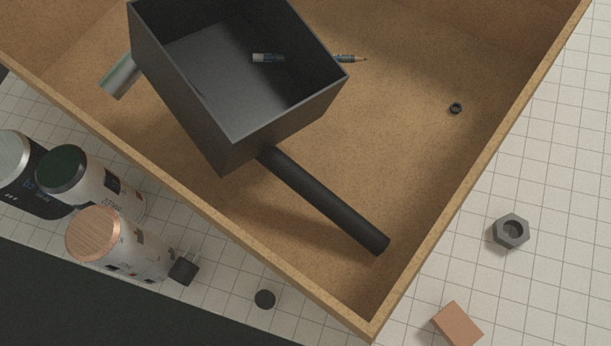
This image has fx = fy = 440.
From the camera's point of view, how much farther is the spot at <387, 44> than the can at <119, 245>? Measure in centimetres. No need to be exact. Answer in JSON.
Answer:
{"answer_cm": 19}
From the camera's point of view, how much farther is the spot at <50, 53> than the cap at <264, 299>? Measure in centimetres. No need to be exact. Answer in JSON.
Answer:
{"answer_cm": 18}
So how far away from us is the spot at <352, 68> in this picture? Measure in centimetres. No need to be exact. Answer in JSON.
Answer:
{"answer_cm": 58}
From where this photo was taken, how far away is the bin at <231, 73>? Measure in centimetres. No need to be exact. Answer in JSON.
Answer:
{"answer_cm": 47}
